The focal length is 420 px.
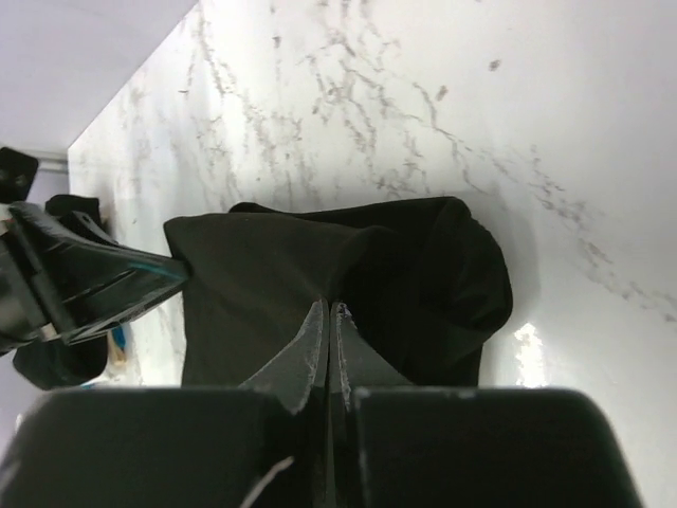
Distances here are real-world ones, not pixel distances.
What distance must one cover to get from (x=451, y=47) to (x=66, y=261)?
10.84 inches

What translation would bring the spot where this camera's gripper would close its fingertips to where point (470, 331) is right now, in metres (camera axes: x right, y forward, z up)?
(0.060, 0.032, -0.013)

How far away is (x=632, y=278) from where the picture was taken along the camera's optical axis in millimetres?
151

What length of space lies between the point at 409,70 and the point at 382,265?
0.107 m

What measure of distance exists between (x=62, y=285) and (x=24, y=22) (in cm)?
27.4

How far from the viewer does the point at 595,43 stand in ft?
0.516

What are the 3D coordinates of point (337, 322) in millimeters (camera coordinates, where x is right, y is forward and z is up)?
(0, 121, -20)

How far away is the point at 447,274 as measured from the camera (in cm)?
18.8

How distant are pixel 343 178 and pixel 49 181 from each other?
2.315ft

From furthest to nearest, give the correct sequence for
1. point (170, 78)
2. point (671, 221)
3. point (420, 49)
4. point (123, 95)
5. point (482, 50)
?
point (123, 95) → point (170, 78) → point (420, 49) → point (482, 50) → point (671, 221)

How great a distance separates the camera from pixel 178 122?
405 millimetres

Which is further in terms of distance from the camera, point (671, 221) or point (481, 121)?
point (481, 121)

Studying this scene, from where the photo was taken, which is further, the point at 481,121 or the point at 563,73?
the point at 481,121

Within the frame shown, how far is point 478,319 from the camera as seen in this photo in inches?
7.16

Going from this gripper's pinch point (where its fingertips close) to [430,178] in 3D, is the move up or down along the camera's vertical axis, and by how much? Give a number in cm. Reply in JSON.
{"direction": "up", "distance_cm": 6.0}

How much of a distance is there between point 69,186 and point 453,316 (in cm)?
73.9

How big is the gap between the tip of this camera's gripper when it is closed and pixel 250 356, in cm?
12.8

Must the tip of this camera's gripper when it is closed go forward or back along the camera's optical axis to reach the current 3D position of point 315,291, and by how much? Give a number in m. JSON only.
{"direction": "forward", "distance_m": 0.037}

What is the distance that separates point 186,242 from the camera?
0.928ft

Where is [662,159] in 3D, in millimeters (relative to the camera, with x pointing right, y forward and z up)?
(115, 144, 34)

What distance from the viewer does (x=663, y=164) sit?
14.4 cm

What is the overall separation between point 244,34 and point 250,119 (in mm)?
68

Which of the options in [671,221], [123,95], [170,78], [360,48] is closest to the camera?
[671,221]

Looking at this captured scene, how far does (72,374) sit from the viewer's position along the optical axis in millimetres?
482

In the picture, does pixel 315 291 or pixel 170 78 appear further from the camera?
pixel 170 78

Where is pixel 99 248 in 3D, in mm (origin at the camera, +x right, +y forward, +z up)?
(-163, 282, 5)

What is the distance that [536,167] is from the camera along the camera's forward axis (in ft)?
0.569
